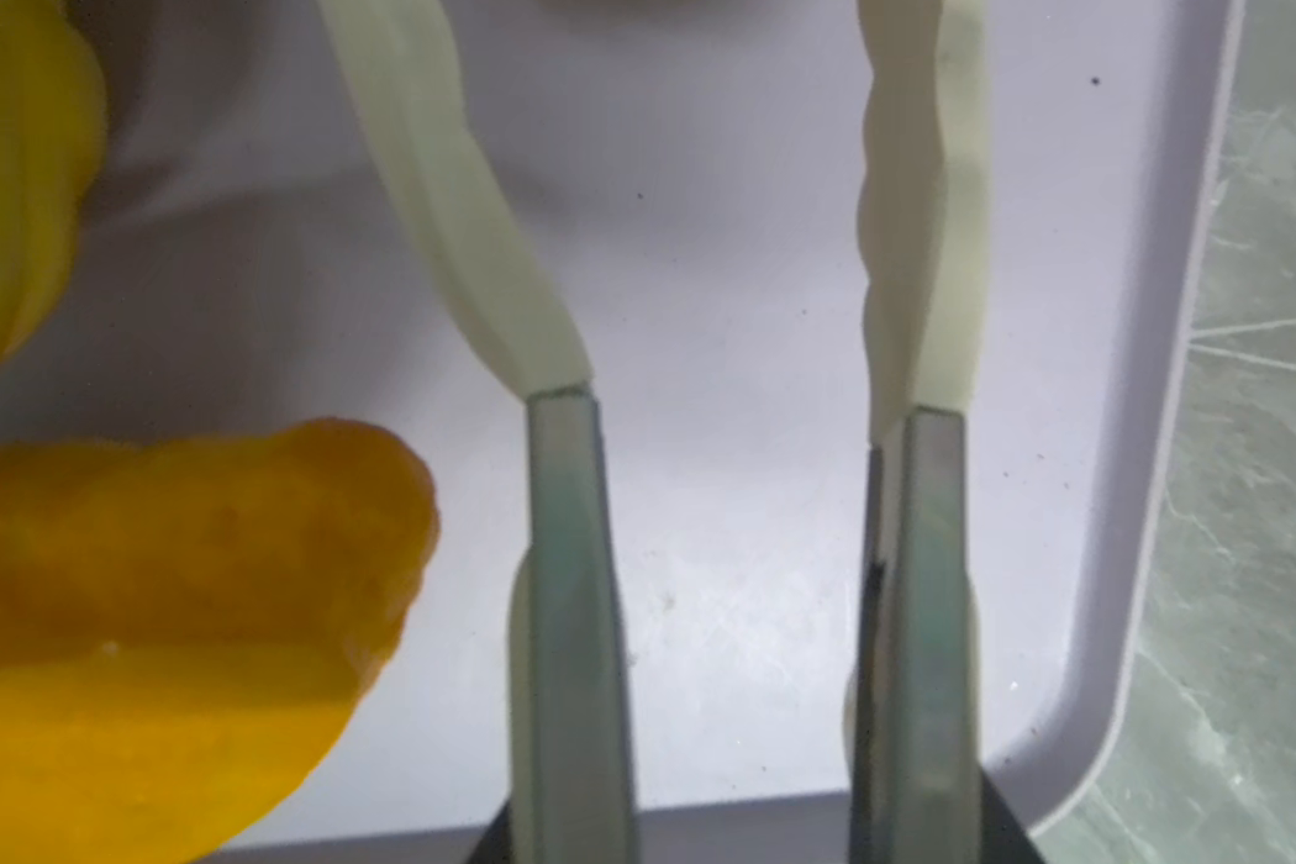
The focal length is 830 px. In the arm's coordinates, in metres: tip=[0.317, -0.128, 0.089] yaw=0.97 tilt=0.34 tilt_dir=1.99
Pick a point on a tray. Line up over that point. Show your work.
Tray: pixel (669, 98)
Going straight down, the gripper lands at: (682, 537)
Gap right in the picture ≈ -0.001 m
Gap up in the picture ≈ 0.078 m
Picture right, in the arm's axes = (cos(yaw), sin(yaw)) = (cos(0.97), sin(0.97)) = (0.565, 0.825)
Picture up, in the arm's axes = (-sin(yaw), cos(yaw)) = (-0.825, 0.565)
Move = gap right · picture right + gap up · picture up = -0.001 · (0.565, 0.825) + 0.078 · (-0.825, 0.565) = (-0.065, 0.043) m
Goal = tip + move = (0.317, -0.128) + (-0.065, 0.043) = (0.252, -0.085) m
Distance to move = √((-0.065)² + 0.043²) = 0.078 m
Lined up already (within 0.02 m)? 0.078 ≥ 0.02, so no
